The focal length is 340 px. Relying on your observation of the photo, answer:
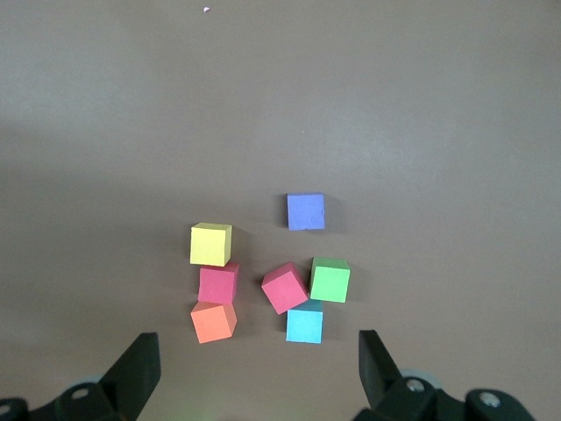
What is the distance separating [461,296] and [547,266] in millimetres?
161

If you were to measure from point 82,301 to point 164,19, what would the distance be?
54.7cm

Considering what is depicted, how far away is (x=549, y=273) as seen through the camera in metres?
0.61

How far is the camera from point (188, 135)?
0.61 metres

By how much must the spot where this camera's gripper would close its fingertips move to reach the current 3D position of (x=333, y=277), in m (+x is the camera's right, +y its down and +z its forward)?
(0.097, 0.051, 0.408)

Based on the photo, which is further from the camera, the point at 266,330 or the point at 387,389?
the point at 266,330

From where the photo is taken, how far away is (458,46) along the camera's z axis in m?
0.57

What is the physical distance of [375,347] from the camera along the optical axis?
0.13m

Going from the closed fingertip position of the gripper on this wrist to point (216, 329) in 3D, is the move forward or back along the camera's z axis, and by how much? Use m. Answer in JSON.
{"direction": "forward", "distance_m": 0.426}

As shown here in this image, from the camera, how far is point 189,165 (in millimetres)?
617

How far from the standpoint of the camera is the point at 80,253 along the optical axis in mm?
646

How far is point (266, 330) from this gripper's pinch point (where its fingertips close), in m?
0.52

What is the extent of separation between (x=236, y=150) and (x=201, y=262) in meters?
0.21

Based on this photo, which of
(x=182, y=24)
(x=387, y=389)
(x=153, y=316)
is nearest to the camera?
(x=387, y=389)

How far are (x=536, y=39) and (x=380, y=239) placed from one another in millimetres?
421

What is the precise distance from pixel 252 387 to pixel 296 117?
0.52 meters

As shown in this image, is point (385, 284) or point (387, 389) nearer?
point (387, 389)

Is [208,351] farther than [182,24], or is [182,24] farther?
[208,351]

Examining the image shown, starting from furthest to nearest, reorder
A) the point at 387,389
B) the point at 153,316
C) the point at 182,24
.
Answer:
the point at 153,316
the point at 182,24
the point at 387,389

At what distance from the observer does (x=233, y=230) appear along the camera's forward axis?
2.063ft

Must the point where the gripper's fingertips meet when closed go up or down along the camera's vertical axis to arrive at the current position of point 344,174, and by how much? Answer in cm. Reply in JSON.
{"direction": "up", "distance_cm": 12.6}

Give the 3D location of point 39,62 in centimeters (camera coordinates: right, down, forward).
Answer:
(-43.6, -26.8, 60.4)

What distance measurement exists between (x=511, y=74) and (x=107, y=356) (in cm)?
91.2

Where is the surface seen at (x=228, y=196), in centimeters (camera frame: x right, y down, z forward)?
(-9.9, -2.9, 62.1)

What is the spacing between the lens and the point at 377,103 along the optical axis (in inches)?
23.19

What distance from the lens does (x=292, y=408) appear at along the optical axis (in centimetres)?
66.9

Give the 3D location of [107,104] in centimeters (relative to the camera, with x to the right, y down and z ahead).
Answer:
(-31.7, -19.4, 60.9)
